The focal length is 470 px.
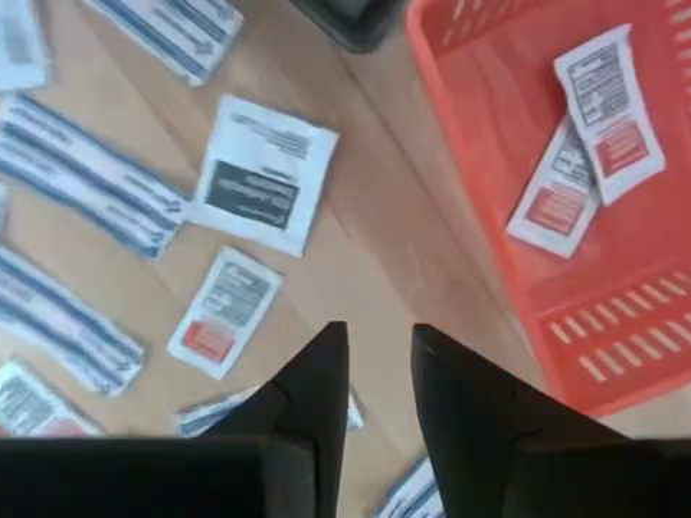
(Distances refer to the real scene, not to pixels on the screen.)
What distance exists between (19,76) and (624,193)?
25.7 centimetres

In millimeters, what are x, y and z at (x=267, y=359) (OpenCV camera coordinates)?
(-37, 47, 221)

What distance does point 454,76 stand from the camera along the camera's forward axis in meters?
0.188

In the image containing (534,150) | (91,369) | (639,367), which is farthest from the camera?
(91,369)

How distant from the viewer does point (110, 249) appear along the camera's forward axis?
0.207m

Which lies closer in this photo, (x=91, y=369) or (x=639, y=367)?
(x=639, y=367)

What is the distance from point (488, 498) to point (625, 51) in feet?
0.611

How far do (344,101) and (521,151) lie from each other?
7.6cm

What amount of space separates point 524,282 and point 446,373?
0.468ft

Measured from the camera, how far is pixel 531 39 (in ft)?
0.605

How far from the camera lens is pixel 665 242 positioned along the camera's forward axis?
20.0 centimetres

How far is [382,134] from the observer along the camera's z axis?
195 millimetres

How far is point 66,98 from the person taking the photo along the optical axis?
0.191m

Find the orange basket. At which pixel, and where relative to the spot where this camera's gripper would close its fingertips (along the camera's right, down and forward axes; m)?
[681, 216], offset (0.133, -0.037, 0.089)

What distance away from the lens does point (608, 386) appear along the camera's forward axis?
172 mm

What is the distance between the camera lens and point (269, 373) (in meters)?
0.223

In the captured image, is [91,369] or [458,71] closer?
[458,71]

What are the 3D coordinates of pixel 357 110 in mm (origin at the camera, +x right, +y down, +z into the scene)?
(5, -61, 193)
